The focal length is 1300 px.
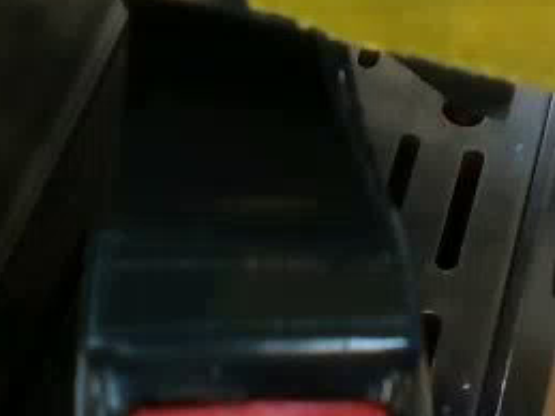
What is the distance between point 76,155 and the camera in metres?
0.313

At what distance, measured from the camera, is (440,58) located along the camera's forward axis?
10.3cm

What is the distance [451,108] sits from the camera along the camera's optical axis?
1.092 feet

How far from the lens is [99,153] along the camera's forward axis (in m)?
0.316

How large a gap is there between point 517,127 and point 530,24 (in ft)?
0.764

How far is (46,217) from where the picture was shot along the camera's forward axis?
0.301 meters

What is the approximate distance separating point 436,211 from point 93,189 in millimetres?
81

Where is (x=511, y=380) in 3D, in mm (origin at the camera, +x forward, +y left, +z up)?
(283, -50, -37)

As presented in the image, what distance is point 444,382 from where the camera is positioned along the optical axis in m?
0.280

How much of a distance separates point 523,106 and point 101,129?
0.105 metres

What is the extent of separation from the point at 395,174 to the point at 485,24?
0.219 metres

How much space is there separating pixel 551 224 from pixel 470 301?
1.26 inches

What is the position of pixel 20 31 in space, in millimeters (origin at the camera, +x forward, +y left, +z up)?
(281, 56, 38)

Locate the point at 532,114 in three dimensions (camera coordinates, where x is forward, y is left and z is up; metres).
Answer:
(0.330, -0.063, 0.023)

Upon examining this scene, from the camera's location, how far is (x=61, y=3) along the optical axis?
0.303 metres

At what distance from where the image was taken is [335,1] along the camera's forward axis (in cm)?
10.1

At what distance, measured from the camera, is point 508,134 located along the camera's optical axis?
0.325 meters
